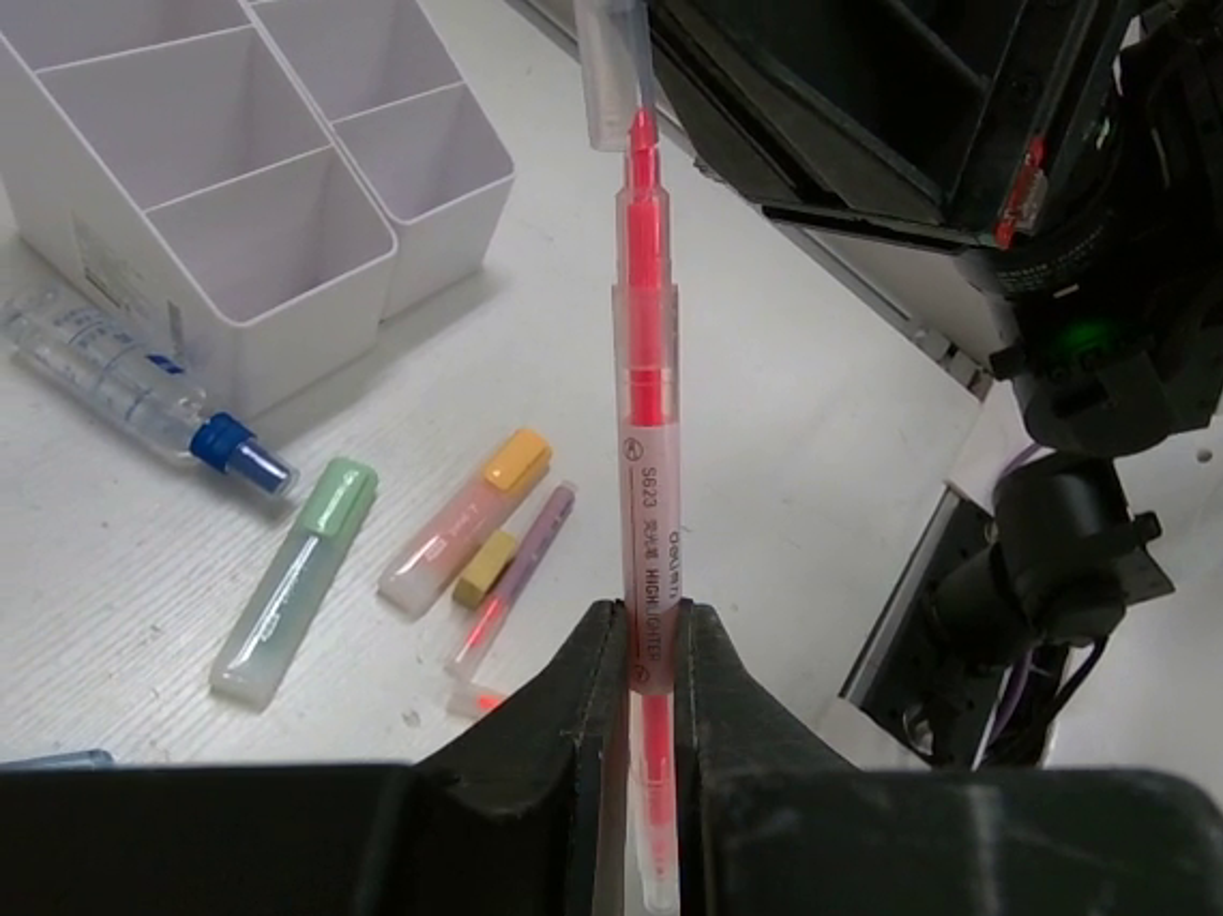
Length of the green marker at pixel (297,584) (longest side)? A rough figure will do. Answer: 12cm.
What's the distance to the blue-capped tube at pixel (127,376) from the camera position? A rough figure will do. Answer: 35cm.
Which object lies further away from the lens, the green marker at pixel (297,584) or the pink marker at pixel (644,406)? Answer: The green marker.
